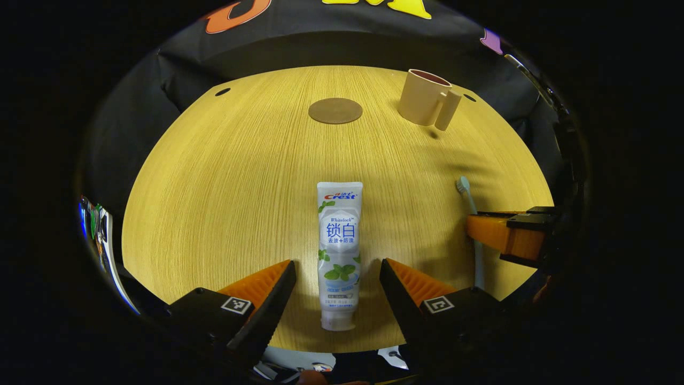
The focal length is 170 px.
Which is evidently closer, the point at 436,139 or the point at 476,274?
the point at 476,274

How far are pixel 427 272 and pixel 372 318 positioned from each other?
8.3 cm

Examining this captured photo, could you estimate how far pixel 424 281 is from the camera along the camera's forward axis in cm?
10.2

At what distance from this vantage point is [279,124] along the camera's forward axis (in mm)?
253

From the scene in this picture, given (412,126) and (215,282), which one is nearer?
(215,282)

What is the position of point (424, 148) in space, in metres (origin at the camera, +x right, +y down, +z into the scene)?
(0.128, -0.086, 0.235)

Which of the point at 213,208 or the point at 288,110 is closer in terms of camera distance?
the point at 213,208

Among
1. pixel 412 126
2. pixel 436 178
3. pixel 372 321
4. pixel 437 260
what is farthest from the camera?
pixel 412 126

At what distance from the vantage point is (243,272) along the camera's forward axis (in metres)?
0.151

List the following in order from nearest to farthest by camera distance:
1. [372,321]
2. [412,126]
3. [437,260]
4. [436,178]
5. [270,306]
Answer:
[270,306], [372,321], [437,260], [436,178], [412,126]

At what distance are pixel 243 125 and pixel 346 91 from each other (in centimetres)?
22.9

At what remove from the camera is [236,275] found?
149mm

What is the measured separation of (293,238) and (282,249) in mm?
18

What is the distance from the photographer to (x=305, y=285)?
15.0 centimetres

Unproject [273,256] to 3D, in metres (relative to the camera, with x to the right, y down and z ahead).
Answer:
(-0.073, 0.071, 0.162)

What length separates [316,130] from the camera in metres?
0.244

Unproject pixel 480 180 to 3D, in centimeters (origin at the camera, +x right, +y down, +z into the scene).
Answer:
(22.9, -3.2, 21.3)

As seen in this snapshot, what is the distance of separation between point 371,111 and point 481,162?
23.1cm

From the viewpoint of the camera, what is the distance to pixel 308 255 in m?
0.165

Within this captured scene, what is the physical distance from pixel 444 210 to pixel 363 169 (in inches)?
4.76

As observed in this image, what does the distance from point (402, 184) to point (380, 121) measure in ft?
0.457

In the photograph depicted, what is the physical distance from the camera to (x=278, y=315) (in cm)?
8.7

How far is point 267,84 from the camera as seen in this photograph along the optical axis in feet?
1.130
